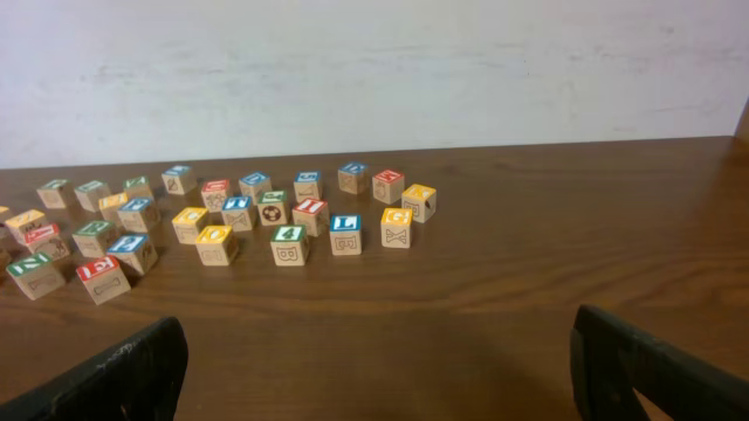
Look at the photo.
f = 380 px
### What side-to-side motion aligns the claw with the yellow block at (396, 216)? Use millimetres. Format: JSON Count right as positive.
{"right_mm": 24}

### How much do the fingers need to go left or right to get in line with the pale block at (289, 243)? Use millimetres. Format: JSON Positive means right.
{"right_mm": -81}

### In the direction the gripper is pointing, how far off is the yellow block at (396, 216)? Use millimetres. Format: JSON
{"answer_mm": 285}

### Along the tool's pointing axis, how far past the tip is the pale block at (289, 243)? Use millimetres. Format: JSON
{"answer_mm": 252}

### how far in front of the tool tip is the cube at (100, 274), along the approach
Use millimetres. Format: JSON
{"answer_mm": 214}

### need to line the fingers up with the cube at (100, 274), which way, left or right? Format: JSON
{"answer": "left"}

